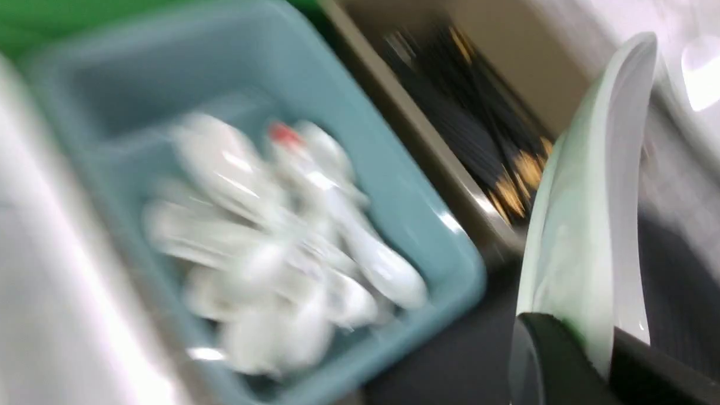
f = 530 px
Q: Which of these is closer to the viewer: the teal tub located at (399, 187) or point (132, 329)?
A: Point (132, 329)
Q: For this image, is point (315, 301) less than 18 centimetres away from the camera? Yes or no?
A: No
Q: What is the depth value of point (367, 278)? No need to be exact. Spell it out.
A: Forty-three centimetres
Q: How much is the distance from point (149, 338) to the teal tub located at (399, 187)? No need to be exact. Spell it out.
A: Twenty-one centimetres
